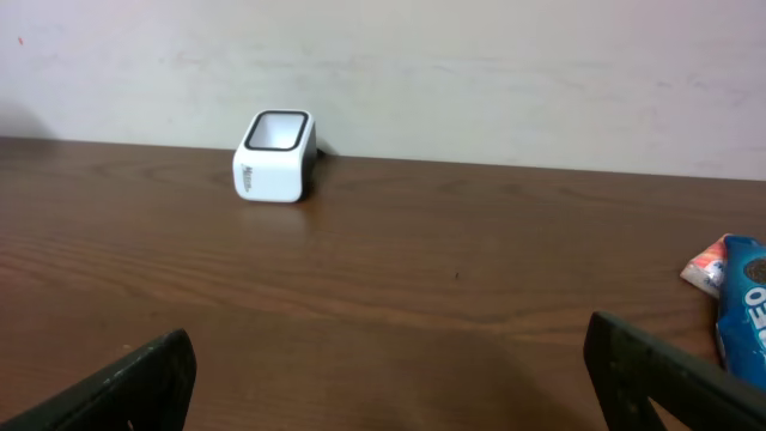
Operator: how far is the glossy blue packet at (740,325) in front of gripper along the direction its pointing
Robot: 0.16 m.
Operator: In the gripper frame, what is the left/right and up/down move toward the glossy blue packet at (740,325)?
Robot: Right: 0.27 m, down: 0.12 m.
